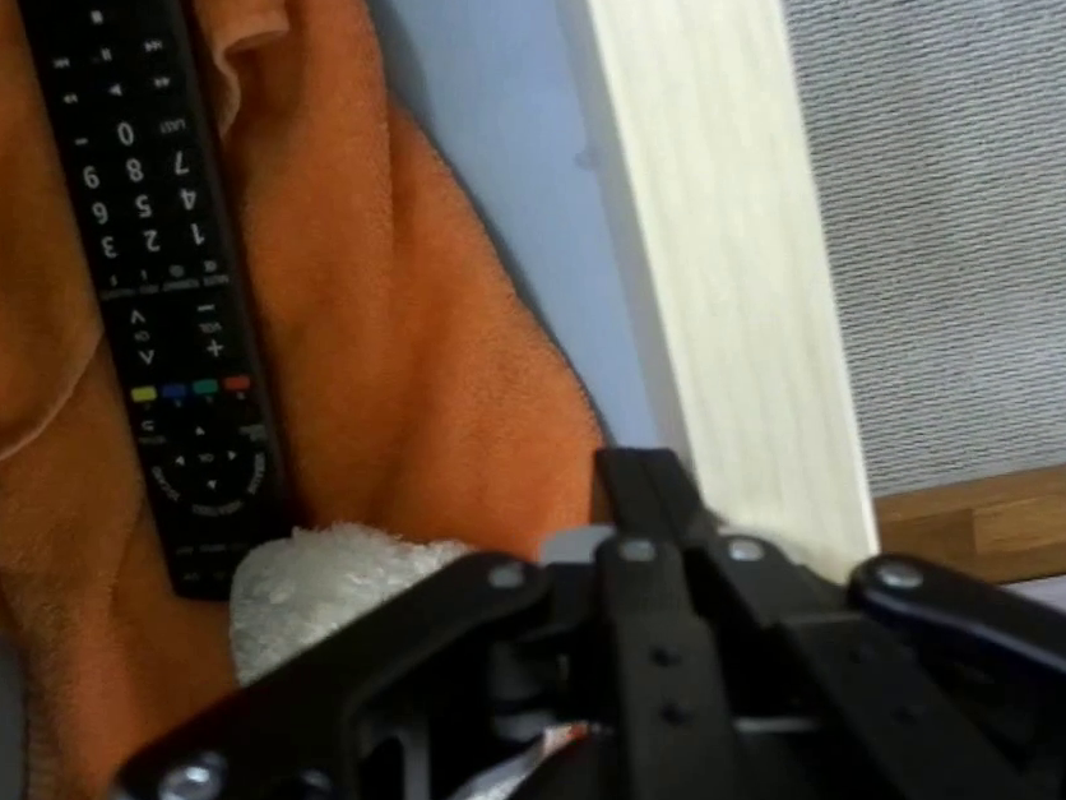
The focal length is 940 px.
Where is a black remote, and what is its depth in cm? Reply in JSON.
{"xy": [147, 244], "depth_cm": 28.7}
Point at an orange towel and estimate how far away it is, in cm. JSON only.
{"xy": [429, 370], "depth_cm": 30.6}
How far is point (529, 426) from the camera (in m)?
0.309
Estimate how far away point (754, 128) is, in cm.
12.4
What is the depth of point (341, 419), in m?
0.310
